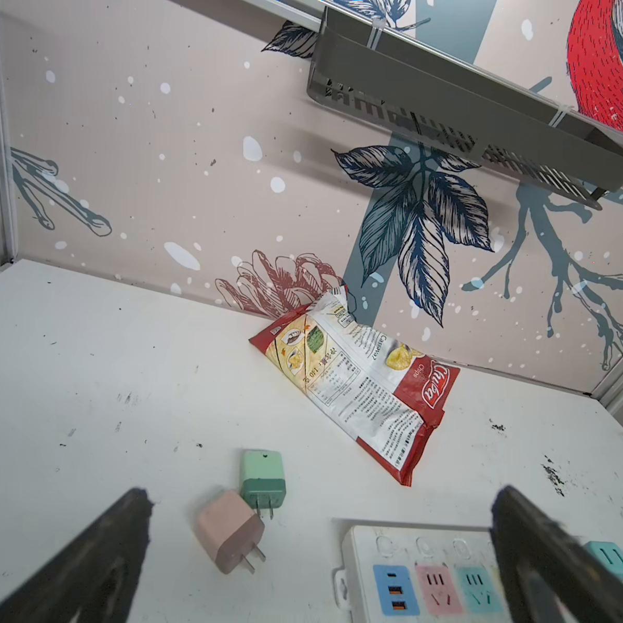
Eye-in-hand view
(1) If you rotated the image a half turn, which side of the strip would the pink adapter near x=229, y=531 be on, left or right?
Options: right | left
Solution: right
(2) To widen the gap between the green adapter near x=264, y=477 and the strip by nudging only the strip, which side of the strip do you touch, left or right, in the camera's view?
Options: right | left
Solution: left
(3) On which side of the pink adapter near x=229, y=531, left or right as the camera sees it, should a brace go so it doesn't tip when the gripper pulls it sideways?
Options: right | left
Solution: right
